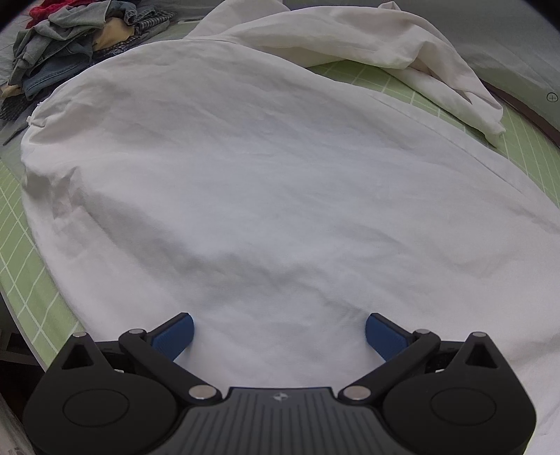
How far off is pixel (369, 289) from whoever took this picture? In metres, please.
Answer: Approximately 0.156 metres
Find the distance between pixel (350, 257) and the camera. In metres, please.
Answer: Approximately 0.165 metres
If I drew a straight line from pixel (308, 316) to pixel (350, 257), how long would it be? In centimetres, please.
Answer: Approximately 4.7 centimetres
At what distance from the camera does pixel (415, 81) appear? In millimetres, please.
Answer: Approximately 251 millimetres
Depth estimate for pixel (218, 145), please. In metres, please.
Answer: Approximately 0.205 metres
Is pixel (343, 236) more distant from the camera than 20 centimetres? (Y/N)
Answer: N
